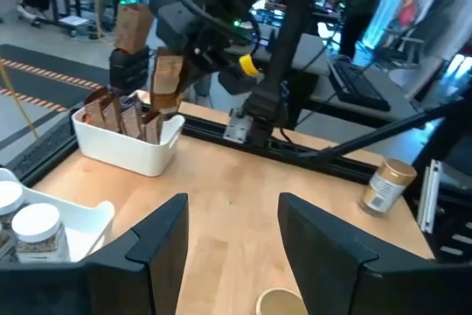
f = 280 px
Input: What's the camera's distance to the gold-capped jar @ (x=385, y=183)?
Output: 537 mm.
